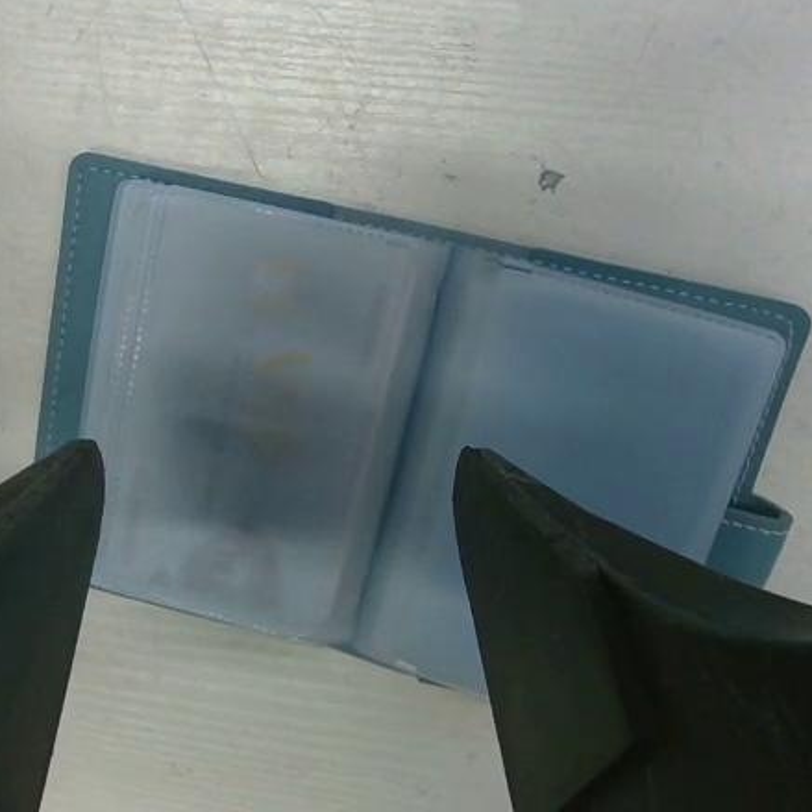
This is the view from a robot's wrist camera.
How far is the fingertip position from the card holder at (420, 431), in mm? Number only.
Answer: 39
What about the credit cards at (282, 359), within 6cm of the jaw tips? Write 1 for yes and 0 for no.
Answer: 1
